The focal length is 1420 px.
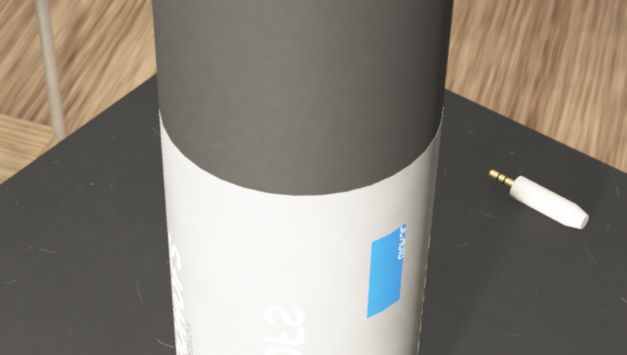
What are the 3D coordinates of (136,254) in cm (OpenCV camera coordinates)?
(-7.6, 3.3, 60.9)

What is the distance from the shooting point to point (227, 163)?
409 millimetres

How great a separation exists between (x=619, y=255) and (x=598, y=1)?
72.3cm

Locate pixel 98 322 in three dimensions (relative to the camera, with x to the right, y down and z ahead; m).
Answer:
(-0.087, 0.059, 0.580)

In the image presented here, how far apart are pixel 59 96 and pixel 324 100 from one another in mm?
758

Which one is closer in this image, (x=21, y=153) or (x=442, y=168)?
(x=442, y=168)

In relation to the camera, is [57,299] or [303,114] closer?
[303,114]

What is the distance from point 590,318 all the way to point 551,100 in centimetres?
62.2

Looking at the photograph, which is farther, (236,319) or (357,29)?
(236,319)

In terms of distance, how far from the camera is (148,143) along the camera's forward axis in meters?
0.663

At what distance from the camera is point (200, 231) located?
437 mm

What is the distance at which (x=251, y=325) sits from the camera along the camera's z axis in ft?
1.479

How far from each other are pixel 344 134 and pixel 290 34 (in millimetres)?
38

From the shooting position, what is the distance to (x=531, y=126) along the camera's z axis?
116.4 centimetres

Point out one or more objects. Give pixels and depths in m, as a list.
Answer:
- plug [543, 200]: 0.625 m

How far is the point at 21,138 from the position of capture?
3.711ft

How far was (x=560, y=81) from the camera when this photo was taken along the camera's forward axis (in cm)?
120.9

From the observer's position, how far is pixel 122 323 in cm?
57.9
